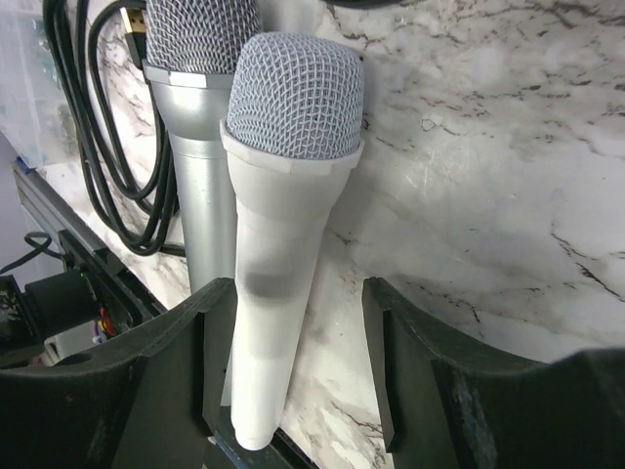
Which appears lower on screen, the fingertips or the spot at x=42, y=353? the spot at x=42, y=353
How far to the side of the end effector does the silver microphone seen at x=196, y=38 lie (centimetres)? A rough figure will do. 3 left
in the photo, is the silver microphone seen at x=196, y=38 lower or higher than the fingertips higher
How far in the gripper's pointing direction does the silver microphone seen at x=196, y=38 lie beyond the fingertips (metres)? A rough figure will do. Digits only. 0.06
